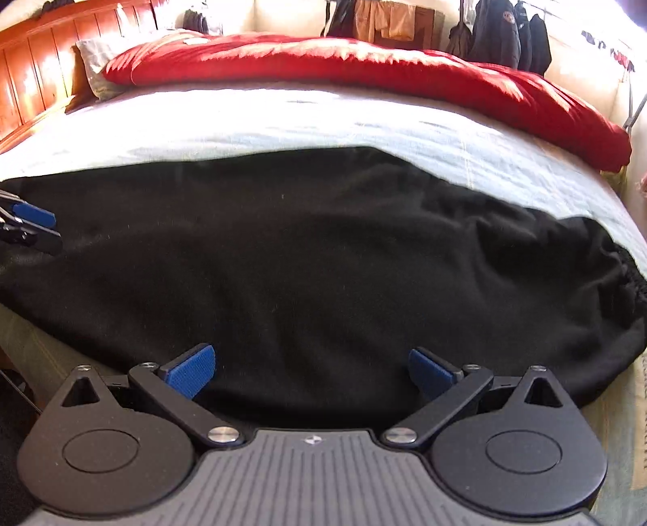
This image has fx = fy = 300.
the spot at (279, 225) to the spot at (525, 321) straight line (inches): 7.6
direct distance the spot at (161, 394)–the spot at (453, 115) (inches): 26.0
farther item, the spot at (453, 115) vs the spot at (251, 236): spot at (453, 115)
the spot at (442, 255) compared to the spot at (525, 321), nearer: spot at (525, 321)
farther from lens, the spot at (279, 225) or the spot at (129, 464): spot at (279, 225)
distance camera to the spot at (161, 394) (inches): 2.8
